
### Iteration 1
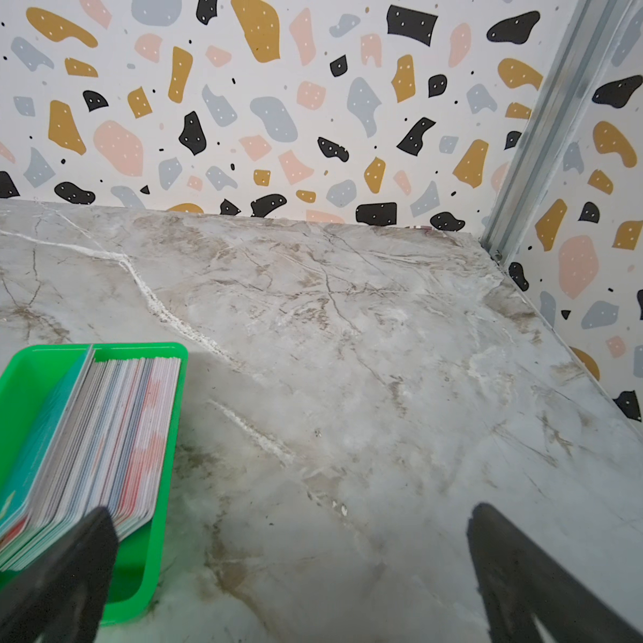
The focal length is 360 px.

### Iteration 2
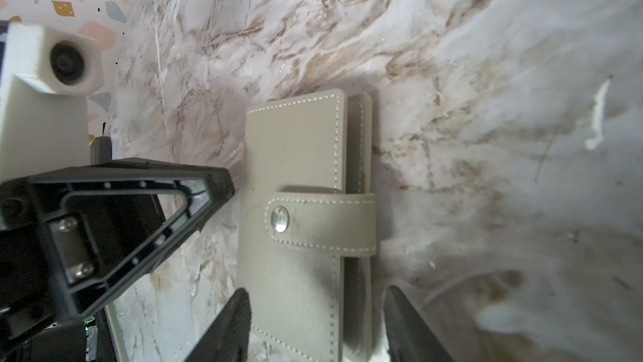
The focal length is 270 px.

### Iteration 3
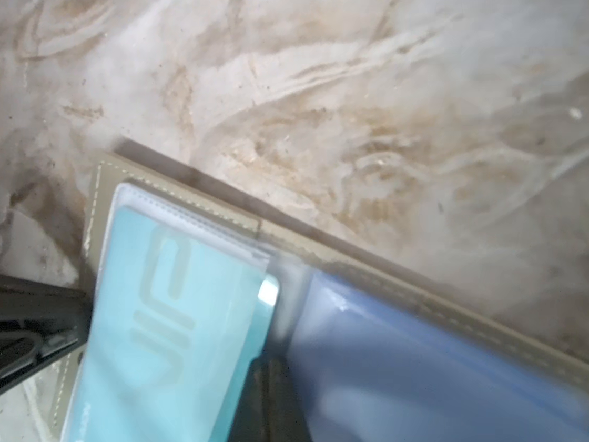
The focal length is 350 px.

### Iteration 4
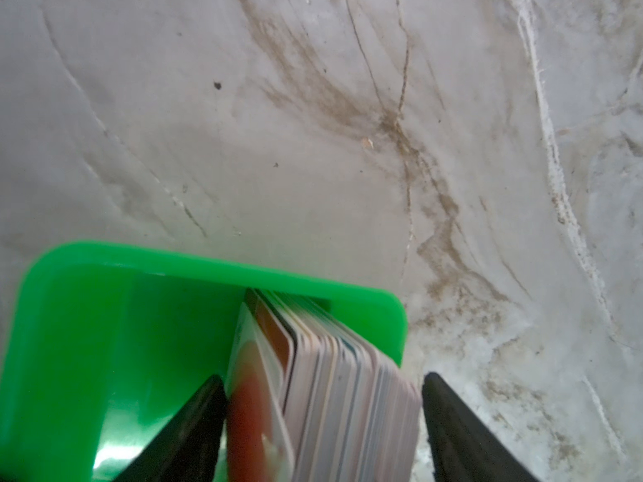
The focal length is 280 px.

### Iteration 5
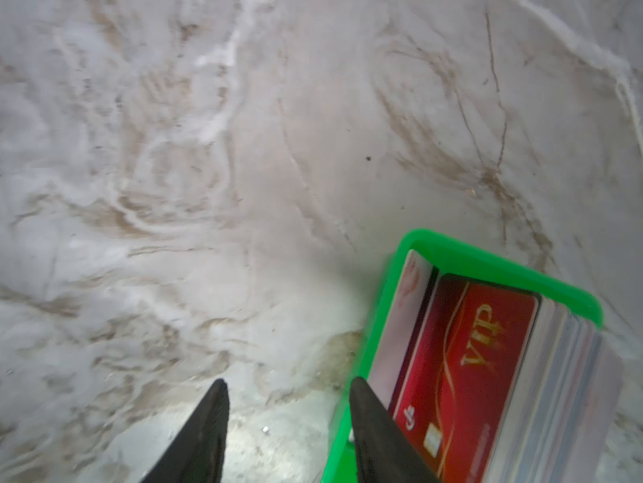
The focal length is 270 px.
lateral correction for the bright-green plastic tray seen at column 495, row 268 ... right
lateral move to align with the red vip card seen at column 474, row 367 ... right by 9 cm
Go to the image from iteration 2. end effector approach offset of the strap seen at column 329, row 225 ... 2 cm
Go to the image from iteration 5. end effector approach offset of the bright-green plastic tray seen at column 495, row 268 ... 4 cm
